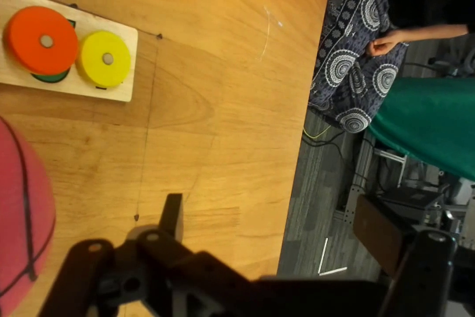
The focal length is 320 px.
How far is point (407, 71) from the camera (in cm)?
273.4
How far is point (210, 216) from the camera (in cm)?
33.6
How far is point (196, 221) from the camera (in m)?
0.325
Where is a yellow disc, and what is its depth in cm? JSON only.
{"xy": [103, 60], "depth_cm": 21.3}
